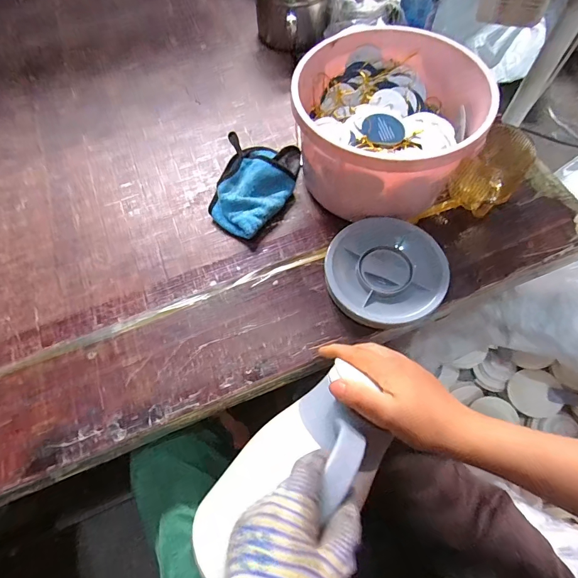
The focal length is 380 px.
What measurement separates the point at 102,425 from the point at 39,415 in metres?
0.072

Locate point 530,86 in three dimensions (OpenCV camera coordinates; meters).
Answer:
(0.482, -0.405, 0.761)

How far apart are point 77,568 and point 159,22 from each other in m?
1.166

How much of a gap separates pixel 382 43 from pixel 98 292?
0.477 metres

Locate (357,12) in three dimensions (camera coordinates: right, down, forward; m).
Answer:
(0.114, -0.462, 0.636)

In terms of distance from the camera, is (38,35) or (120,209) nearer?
(120,209)

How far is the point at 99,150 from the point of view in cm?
57.5

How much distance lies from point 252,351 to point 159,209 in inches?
9.65

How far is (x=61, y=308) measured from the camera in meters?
0.464

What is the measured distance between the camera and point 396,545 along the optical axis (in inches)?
16.02

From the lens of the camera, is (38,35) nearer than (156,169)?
No

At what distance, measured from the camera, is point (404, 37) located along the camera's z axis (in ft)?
1.573

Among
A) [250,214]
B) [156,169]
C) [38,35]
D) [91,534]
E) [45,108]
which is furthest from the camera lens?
[91,534]

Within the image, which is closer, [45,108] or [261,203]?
[261,203]

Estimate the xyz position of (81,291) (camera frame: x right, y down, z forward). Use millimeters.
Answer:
(-258, 4, 474)

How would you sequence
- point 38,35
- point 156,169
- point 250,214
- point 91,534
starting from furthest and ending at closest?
1. point 91,534
2. point 38,35
3. point 156,169
4. point 250,214

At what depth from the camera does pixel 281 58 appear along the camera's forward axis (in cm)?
67.3

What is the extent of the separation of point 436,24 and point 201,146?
5.155ft

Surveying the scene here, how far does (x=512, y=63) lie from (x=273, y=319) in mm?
1721

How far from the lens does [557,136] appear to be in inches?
67.71

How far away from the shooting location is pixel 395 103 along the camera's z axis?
1.606 ft

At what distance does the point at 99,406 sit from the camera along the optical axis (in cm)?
41.2

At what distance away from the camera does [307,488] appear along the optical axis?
27.0 centimetres
